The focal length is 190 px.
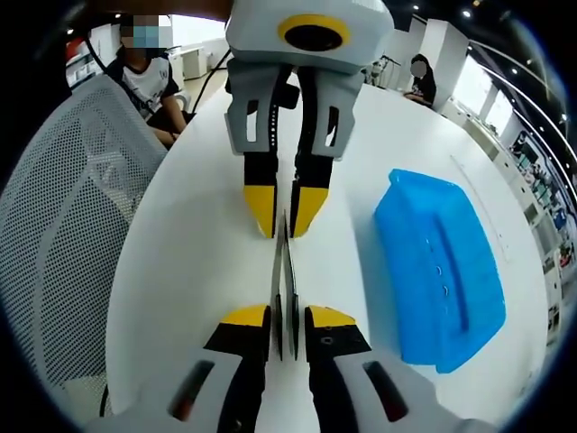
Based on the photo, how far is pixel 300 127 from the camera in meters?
0.266

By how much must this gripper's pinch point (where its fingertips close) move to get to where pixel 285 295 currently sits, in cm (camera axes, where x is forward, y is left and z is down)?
(0.6, 0.8, -0.7)

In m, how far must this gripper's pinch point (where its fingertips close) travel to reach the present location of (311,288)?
0.019

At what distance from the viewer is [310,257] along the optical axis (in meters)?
0.150

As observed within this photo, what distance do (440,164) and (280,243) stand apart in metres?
0.357

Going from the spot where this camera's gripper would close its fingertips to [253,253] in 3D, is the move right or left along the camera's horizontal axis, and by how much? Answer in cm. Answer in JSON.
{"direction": "left", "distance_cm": 3.3}

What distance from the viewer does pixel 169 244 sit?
5.53 inches

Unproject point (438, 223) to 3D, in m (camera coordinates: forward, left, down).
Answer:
(0.186, -0.184, 0.004)

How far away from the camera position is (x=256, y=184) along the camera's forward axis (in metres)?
0.122

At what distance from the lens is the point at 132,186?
7.01 inches

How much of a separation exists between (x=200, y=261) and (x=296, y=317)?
0.084 metres

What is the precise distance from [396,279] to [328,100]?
144 mm

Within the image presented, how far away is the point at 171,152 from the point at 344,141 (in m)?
0.223

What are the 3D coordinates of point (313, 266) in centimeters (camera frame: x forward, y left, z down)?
(14.6, -1.8, 3.7)

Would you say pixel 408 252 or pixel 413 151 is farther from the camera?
pixel 413 151

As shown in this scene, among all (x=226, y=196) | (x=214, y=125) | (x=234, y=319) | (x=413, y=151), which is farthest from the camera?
(x=413, y=151)

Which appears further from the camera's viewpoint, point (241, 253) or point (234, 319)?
point (241, 253)

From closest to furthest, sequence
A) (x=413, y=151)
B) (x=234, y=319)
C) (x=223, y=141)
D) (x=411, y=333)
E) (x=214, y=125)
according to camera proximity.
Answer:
(x=234, y=319)
(x=411, y=333)
(x=223, y=141)
(x=214, y=125)
(x=413, y=151)

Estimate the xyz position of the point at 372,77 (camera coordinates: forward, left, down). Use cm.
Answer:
(171.6, -101.7, -177.7)

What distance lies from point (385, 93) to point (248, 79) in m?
0.709

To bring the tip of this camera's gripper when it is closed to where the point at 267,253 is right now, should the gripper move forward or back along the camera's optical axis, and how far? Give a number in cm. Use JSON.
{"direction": "forward", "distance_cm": 2.3}

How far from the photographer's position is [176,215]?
0.157m

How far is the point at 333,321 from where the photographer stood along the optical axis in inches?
3.28

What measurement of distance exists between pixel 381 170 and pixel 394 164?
0.120 ft

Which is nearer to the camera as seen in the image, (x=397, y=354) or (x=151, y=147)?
(x=397, y=354)

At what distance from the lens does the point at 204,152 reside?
0.695 feet

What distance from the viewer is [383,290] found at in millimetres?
139
